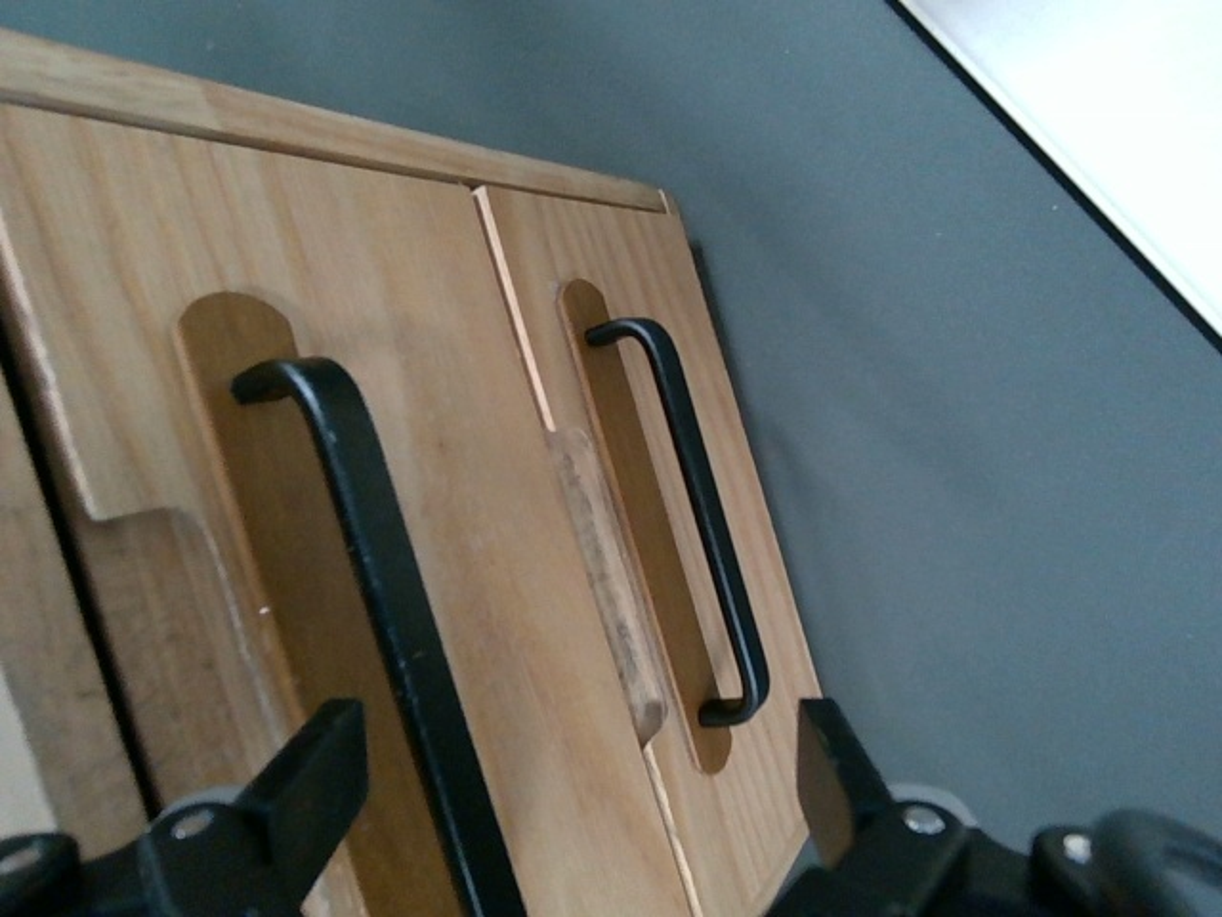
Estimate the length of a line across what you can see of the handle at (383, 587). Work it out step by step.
Physical size ≈ 12.9 cm
Opposite edges: (281, 360), (514, 877)
Size in the image = √((514 − 281)² + (877 − 360)²) = 567 px
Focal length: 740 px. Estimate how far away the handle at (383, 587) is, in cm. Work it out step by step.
Depth = focal length × physical size ÷ size in the image = 740 × 12.9 ÷ 567 = 16.8 cm
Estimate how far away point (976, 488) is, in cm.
35.5
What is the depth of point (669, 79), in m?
0.395
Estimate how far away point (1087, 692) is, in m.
0.347
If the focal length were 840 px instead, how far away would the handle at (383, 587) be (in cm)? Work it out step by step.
Depth = focal length × physical size ÷ size in the image = 840 × 12.9 ÷ 567 = 19.1 cm
